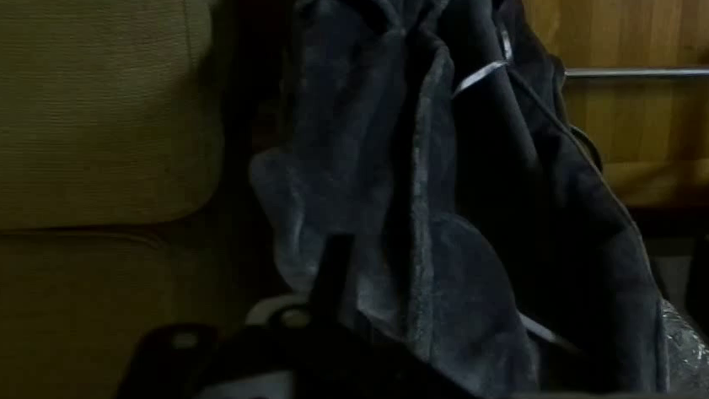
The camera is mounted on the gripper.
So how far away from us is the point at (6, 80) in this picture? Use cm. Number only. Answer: 61.1
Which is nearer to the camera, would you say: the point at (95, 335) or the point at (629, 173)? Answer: point at (95, 335)
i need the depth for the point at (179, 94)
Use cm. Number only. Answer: 64.6
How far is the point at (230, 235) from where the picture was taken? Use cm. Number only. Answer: 83.3
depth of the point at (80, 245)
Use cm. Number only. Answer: 69.8
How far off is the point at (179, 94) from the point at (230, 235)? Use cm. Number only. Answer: 24.3
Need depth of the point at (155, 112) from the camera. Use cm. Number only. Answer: 64.2
